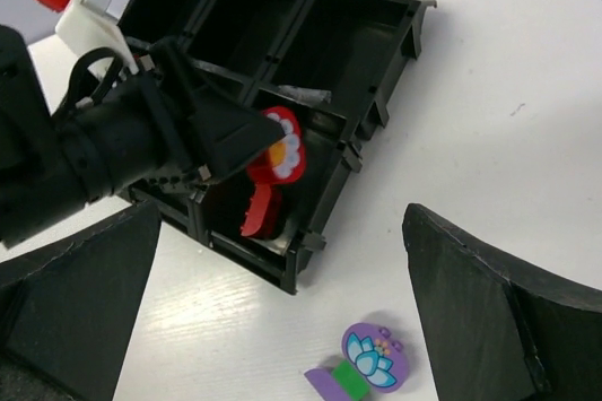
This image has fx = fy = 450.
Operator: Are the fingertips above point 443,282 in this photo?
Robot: Yes.
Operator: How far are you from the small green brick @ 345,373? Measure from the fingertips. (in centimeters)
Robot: From the fingertips, the distance to the small green brick @ 345,373 comes to 30.0 cm.
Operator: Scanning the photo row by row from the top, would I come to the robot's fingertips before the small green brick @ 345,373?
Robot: Yes.
